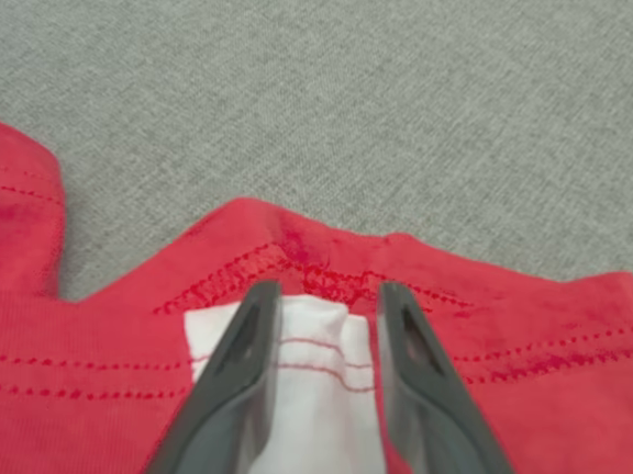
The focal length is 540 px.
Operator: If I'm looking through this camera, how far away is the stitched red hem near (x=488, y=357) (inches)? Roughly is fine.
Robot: Roughly 4 inches
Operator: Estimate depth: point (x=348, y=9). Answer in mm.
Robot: Roughly 189 millimeters
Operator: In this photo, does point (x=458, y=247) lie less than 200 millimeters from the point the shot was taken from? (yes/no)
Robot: Yes
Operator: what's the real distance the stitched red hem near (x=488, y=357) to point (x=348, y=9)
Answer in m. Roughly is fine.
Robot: Roughly 0.13 meters
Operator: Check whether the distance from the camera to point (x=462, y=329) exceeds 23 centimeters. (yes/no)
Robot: No
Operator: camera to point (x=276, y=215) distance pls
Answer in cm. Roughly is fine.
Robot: Roughly 12 centimeters
